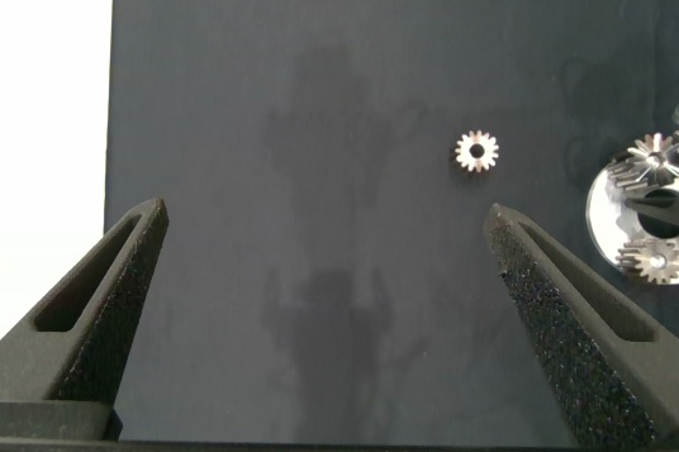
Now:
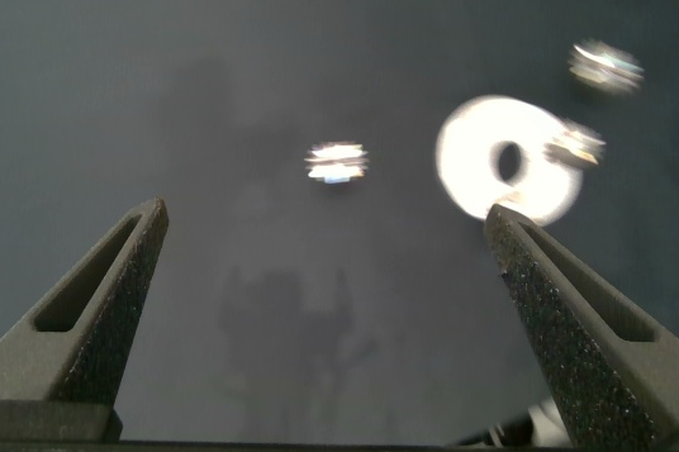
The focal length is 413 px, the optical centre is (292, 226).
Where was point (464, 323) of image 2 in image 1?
hidden
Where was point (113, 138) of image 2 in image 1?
[272, 73]
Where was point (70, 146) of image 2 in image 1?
[234, 69]
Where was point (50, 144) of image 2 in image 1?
[217, 64]
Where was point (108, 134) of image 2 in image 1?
[269, 68]
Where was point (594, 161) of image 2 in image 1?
out of view
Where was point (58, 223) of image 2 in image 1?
[204, 133]
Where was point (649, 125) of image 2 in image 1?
out of view
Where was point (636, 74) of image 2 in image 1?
out of view
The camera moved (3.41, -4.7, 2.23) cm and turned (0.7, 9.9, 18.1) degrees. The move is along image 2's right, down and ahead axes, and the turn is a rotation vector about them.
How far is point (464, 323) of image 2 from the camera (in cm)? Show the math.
In image 1: hidden, so can't triangulate
Depth: about 42.7 cm
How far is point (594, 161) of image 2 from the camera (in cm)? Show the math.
In image 1: out of view, so can't triangulate
Depth: about 44.9 cm
